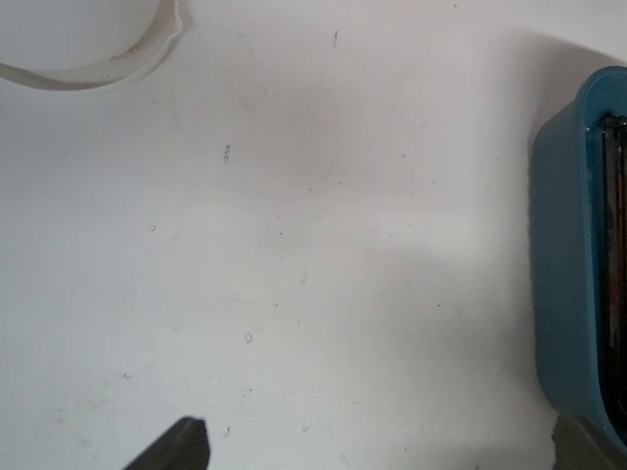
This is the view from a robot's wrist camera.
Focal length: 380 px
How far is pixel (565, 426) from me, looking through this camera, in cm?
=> 8.3
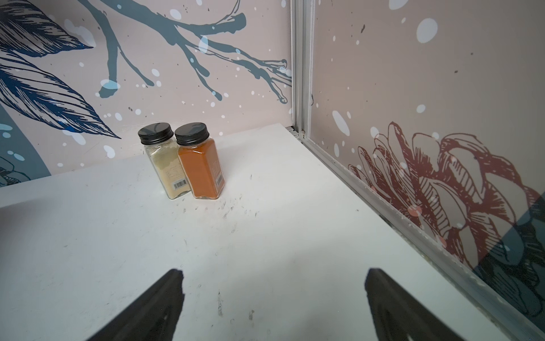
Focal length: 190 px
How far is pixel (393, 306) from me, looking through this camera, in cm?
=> 7.4
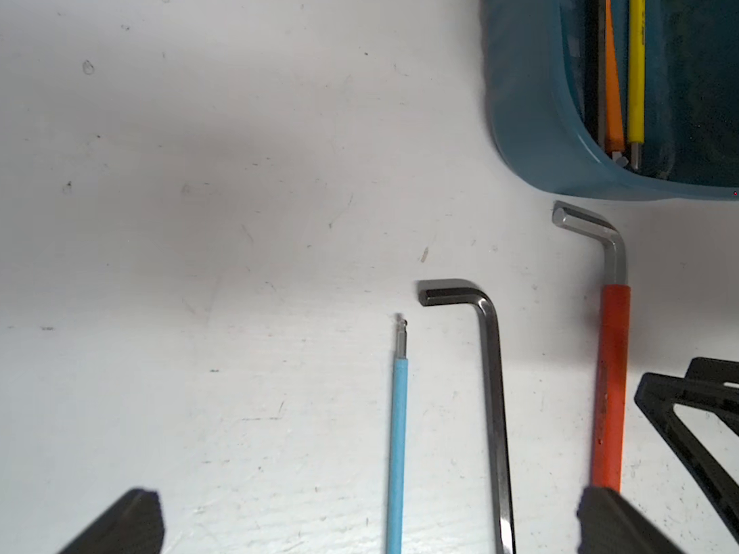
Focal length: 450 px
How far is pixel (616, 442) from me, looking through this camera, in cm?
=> 25.6
